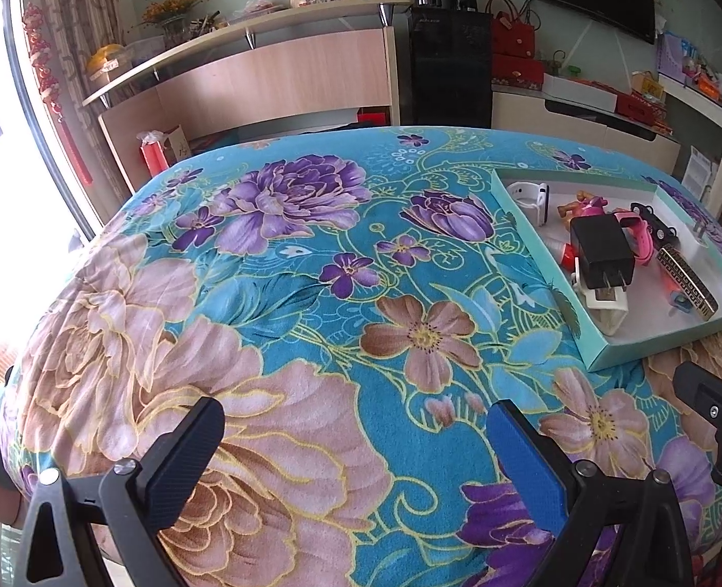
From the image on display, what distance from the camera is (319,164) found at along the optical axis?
391 millimetres

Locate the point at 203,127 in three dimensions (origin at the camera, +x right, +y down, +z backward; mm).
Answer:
(-832, -897, -1363)

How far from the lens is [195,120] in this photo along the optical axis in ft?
4.34

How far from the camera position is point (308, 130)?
1550mm

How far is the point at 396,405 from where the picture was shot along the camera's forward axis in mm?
167

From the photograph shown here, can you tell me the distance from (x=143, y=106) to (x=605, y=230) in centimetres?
178.5

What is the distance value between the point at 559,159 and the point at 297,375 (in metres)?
0.45

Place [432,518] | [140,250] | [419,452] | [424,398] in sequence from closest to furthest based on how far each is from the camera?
[432,518] → [419,452] → [424,398] → [140,250]

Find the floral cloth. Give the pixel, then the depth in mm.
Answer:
(270, 253), 272 mm

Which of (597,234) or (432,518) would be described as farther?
(597,234)

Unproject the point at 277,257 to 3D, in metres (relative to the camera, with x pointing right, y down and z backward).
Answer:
(-0.073, -0.032, -0.266)

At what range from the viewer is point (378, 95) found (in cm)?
126.7

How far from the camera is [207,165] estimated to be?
454 mm

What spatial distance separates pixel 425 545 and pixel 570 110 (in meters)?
1.66

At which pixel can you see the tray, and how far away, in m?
[609, 351], 0.146 m

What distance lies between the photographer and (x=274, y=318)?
0.716 feet

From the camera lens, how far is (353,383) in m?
0.18

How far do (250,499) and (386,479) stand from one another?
74 millimetres

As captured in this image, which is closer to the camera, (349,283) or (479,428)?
(479,428)
